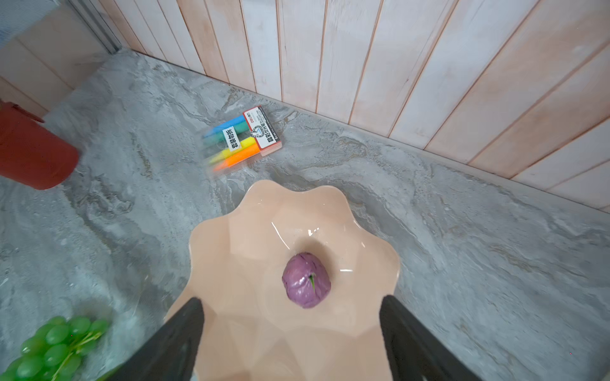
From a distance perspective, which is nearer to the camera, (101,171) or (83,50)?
(101,171)

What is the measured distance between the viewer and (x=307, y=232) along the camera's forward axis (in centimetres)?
29.8

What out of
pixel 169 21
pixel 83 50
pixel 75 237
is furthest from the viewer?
pixel 83 50

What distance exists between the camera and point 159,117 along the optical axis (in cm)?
42.9

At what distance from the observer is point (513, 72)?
249 millimetres

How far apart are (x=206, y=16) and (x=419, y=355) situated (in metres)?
0.490

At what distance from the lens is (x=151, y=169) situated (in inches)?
15.00

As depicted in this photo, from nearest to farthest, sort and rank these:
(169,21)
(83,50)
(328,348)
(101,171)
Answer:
(328,348), (101,171), (169,21), (83,50)

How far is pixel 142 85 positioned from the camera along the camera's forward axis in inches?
18.61

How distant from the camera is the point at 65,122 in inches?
17.39

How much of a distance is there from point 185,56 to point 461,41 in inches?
20.15

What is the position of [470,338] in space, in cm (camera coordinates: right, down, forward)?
(21.5, 17.0, 25.4)

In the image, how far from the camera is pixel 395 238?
305 millimetres

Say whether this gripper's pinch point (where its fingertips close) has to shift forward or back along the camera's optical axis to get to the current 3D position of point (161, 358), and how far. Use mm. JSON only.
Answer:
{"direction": "back", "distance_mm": 31}

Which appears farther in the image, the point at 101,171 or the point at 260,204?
the point at 101,171

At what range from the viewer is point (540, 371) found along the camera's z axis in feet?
0.784

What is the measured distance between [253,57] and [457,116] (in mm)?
354

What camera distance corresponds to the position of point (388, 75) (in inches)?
12.41

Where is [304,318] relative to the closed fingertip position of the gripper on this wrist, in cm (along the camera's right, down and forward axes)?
(1.8, 10.5, 17.4)

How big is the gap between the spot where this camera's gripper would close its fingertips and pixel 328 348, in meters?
0.196

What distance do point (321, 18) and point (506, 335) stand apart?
444mm

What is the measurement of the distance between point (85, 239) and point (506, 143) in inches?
25.86

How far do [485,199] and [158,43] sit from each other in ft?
2.305

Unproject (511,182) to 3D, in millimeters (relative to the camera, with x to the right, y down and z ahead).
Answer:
(354, -6, 341)

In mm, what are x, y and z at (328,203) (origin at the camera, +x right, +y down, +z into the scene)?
(49, 20, 276)

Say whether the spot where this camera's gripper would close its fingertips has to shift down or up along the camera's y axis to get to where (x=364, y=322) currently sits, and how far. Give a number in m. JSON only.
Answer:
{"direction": "down", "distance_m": 0.092}

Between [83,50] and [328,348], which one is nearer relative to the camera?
[328,348]
